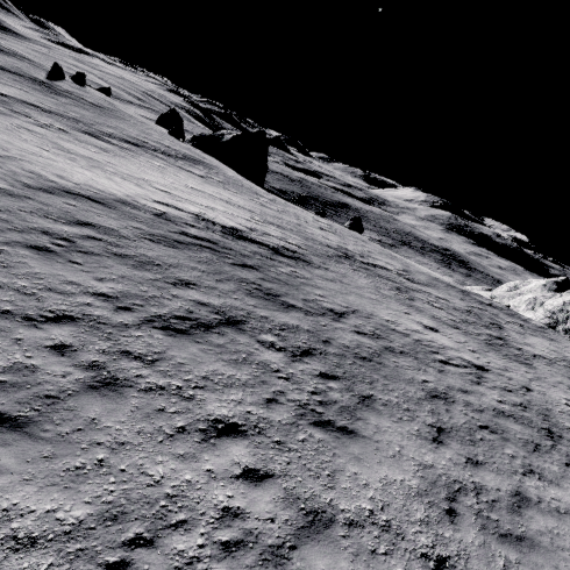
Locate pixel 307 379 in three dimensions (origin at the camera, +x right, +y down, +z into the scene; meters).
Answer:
(0.59, 2.38, 9.12)

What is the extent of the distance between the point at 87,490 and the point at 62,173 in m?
15.3

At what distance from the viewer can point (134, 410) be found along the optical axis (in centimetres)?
627

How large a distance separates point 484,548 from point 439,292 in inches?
842

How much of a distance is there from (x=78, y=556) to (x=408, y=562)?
15.0ft

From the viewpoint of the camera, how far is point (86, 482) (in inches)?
192

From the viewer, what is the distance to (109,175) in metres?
19.5

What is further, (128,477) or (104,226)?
(104,226)

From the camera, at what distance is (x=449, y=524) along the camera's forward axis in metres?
6.41

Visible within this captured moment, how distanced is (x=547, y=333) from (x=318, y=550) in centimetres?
3132

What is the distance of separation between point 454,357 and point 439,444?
716 cm

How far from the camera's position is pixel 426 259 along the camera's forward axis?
75.2m

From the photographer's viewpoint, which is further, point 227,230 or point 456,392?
point 227,230

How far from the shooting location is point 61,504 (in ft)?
14.9

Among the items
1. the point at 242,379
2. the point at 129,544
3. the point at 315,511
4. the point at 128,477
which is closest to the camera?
the point at 129,544

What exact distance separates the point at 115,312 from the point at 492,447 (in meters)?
10.2

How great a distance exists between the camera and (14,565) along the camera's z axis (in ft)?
12.6

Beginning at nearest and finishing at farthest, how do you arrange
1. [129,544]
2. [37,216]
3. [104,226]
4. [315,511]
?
[129,544] < [315,511] < [37,216] < [104,226]

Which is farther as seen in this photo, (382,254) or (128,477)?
(382,254)

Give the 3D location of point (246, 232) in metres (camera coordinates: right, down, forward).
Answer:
(-1.99, -2.74, 20.12)

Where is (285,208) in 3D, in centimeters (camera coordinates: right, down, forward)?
(16, -639, 3217)

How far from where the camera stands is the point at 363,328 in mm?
13900

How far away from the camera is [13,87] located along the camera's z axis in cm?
3174
